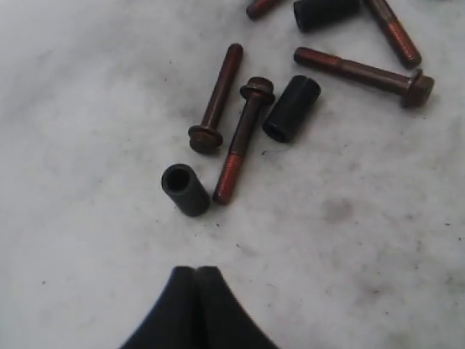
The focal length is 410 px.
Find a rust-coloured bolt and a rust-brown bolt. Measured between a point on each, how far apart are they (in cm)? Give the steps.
Rust-coloured bolt: pixel (258, 96), depth ≈ 23.2 cm
Rust-brown bolt: pixel (399, 38), depth ≈ 22.3 cm
Gap in the image plane ≈ 7.9 cm
Depth gap = 23.2 - 22.3 = 0.9 cm
Total distance = sqrt(gap in the image plane^2 + depth gap^2) = sqrt(7.9^2 + 0.9^2) = 8.0 cm
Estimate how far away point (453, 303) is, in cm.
18.0
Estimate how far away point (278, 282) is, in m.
0.203
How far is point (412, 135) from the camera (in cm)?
21.0
